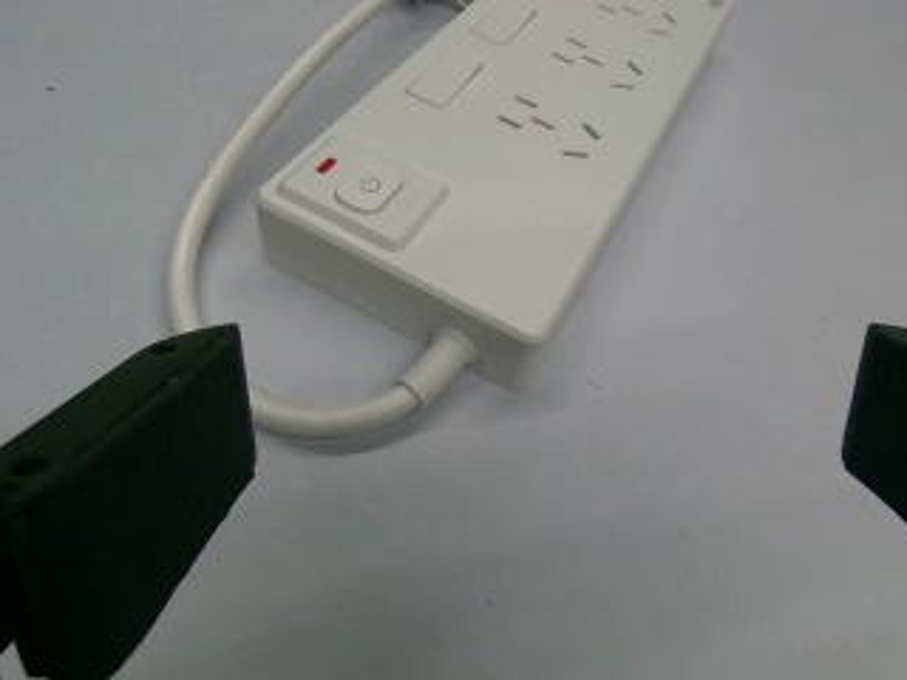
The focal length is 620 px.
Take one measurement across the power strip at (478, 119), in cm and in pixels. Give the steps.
Real size ~ 8.5 cm
Opposite edges: (394, 73), (625, 200)
Size in the image = sqrt((625 - 394)**2 + (200 - 73)**2) = 264 px
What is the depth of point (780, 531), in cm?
16.4
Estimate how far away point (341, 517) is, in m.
0.145
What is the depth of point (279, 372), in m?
0.162
